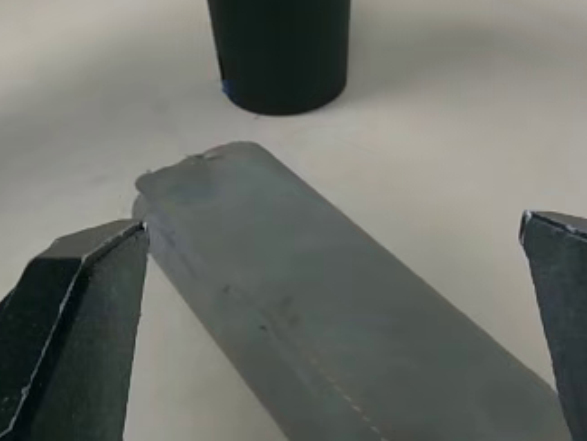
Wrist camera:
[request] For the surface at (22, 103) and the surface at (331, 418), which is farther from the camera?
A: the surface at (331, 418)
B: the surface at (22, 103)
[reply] B
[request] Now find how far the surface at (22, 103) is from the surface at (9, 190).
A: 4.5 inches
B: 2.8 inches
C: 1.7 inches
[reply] B
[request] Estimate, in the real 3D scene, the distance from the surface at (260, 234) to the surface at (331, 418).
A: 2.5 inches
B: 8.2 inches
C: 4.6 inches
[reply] A
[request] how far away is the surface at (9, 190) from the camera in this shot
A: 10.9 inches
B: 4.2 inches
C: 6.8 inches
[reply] A
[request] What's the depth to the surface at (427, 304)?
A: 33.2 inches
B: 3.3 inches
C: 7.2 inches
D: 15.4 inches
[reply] C
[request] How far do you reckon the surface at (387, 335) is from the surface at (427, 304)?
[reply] 0.6 inches.
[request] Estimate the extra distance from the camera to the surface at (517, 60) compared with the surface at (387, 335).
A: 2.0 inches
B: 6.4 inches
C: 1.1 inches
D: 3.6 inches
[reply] B
